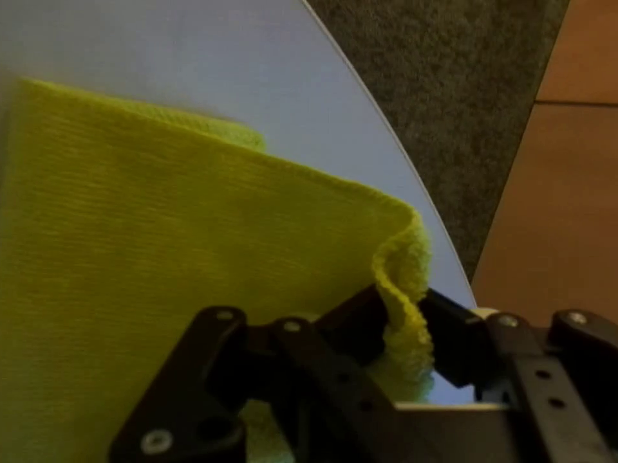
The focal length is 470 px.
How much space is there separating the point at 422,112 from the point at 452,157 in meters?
0.188

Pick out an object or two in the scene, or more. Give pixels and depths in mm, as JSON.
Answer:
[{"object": "yellow-green towel", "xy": [145, 258], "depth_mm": 156}]

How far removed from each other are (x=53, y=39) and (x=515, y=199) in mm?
1468

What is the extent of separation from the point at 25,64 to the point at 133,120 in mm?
32

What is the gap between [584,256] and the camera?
125.1cm

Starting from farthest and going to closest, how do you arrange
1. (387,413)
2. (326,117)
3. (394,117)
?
(394,117), (326,117), (387,413)

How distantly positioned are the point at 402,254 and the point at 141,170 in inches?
3.49

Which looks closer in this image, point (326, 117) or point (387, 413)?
point (387, 413)

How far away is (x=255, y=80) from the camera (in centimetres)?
17.4

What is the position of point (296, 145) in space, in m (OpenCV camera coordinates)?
(-0.005, -0.035, 0.191)

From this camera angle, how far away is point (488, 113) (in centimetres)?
138.9

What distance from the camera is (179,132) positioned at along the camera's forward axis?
152 mm

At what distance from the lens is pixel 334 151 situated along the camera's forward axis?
0.201 meters

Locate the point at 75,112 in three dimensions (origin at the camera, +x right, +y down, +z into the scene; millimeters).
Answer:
(-69, -35, 139)

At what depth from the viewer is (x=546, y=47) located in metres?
1.432

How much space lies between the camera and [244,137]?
17.4 centimetres

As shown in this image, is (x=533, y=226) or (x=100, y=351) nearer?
(x=100, y=351)

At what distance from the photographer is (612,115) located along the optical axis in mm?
1259
